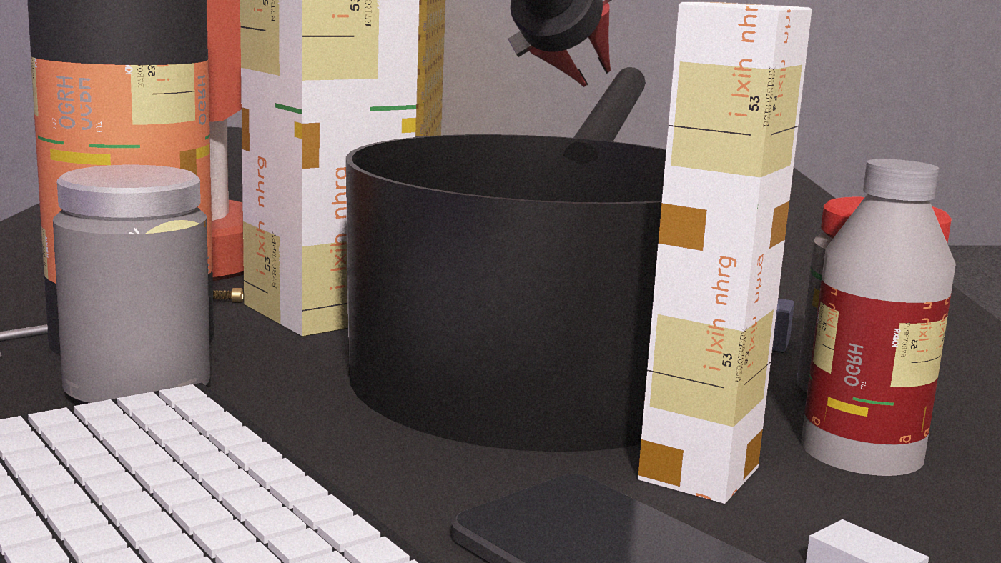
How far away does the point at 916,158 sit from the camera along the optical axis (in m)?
4.282

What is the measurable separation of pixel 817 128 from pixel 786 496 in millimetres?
3898

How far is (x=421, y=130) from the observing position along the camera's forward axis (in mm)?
3191

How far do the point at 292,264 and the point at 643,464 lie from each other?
25.9cm

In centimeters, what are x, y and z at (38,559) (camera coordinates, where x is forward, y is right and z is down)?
(36.9, -15.0, 9.0)

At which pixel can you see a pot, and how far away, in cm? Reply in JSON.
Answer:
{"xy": [507, 281], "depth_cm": 49.1}

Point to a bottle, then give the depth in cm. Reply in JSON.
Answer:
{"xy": [880, 326], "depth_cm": 48.8}

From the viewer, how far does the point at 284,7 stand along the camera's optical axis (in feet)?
2.027

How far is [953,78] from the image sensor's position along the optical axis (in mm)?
4223

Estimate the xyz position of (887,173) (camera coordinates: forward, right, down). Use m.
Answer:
(0.485, 0.165, -0.046)

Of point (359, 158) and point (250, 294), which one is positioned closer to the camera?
point (359, 158)

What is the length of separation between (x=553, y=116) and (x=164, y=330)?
11.576ft

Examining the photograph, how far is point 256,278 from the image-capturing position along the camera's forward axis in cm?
68.8

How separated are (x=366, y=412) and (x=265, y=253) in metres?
0.167

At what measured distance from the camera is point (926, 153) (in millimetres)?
4284

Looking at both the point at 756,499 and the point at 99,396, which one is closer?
the point at 756,499

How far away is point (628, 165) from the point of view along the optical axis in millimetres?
657

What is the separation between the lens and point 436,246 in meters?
0.499

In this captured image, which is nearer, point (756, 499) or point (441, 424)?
point (756, 499)
